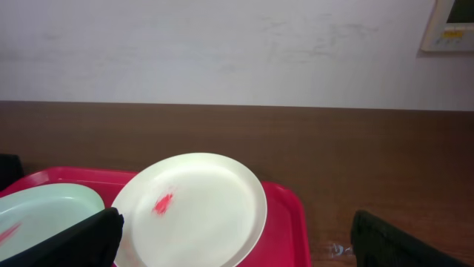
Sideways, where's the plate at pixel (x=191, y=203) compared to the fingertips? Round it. Left by 6cm
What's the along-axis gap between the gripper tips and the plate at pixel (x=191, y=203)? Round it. Approx. 17cm
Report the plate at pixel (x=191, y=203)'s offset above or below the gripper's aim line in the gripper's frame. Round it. Down by 14cm
